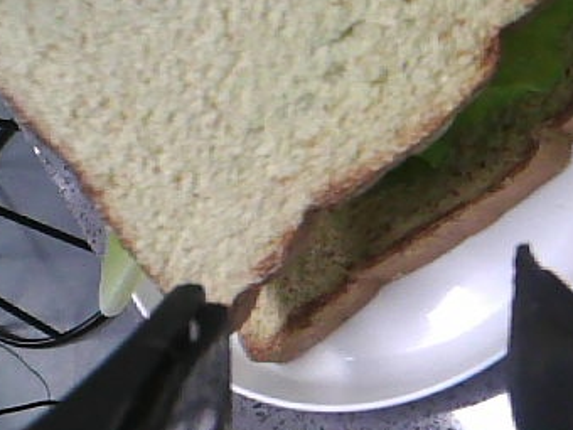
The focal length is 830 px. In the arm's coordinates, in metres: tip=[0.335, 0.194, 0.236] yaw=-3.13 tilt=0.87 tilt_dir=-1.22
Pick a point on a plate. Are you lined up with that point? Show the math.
Plate: pixel (432, 329)
Going straight down, the gripper lands at: (544, 419)
Error right in the picture ≈ -0.027 m
Error up in the picture ≈ 0.023 m
Picture right, in the arm's axes = (cos(yaw), sin(yaw)) = (cos(-3.13), sin(-3.13)) = (-1.000, -0.012)
Picture up, in the arm's axes = (-sin(yaw), cos(yaw)) = (0.012, -1.000)
Move = error right × picture right + error up × picture up = -0.027 × (-1.000, -0.012) + 0.023 × (0.012, -1.000) = (0.027, -0.023) m
Goal = tip + move = (0.335, 0.194) + (0.027, -0.023) = (0.362, 0.171) m
Distance to move = √(0.027² + (-0.023)²) = 0.035 m
Lined up (within 0.02 m)? 0.035 ≥ 0.02, so no
